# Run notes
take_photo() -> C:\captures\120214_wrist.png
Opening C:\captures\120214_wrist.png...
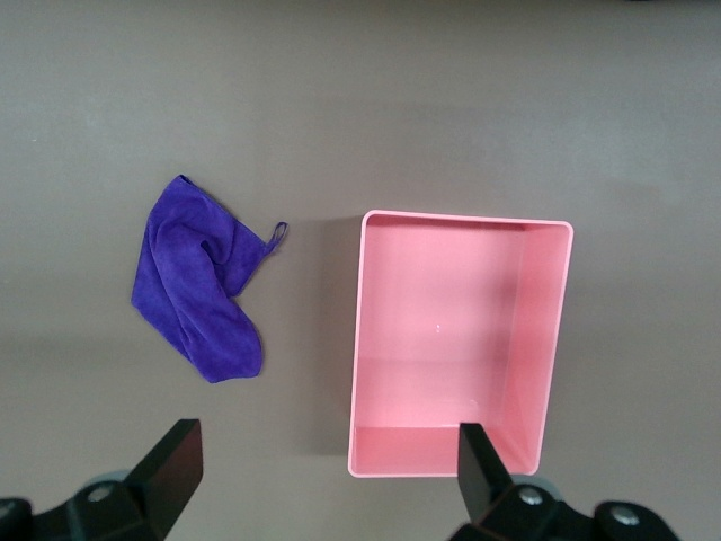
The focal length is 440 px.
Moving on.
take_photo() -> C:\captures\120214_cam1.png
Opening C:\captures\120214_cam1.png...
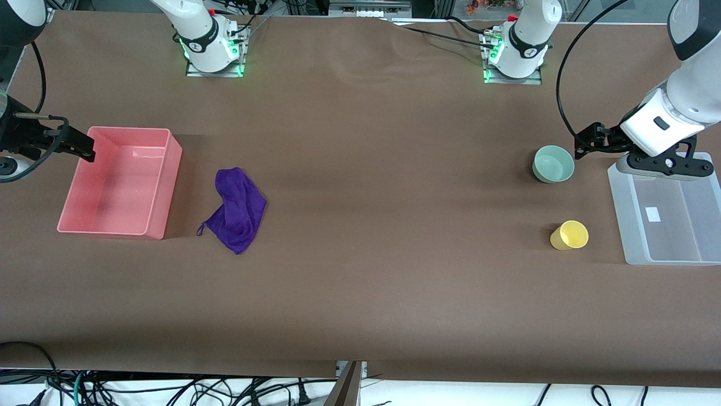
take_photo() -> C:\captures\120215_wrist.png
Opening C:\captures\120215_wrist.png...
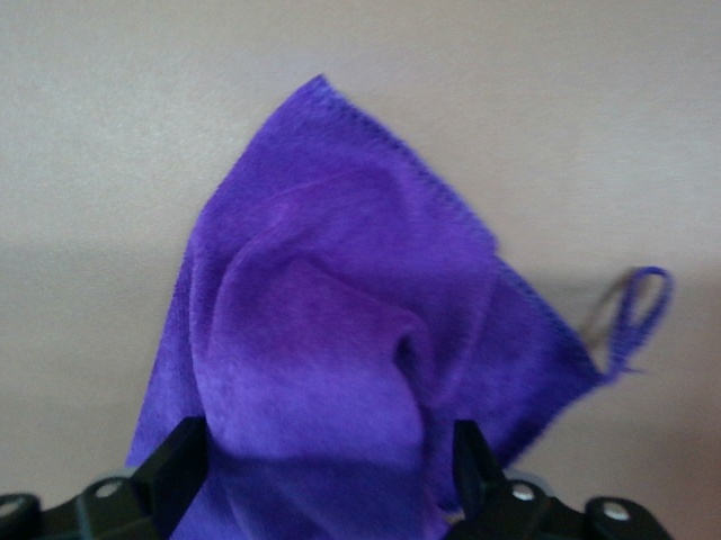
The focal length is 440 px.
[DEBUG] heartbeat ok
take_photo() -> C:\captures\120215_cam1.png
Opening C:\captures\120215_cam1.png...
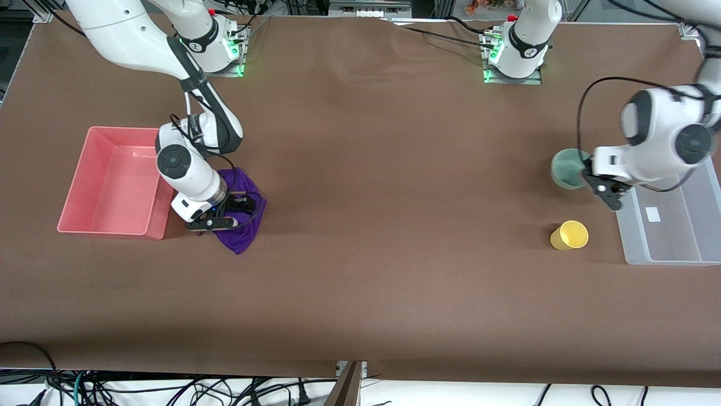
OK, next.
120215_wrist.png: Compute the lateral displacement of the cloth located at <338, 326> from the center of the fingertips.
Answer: 3 millimeters right.
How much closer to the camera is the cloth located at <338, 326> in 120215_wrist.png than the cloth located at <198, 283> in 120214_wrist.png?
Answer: 397 millimeters.
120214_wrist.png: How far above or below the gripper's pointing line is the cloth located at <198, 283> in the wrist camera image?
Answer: 3 millimeters up.
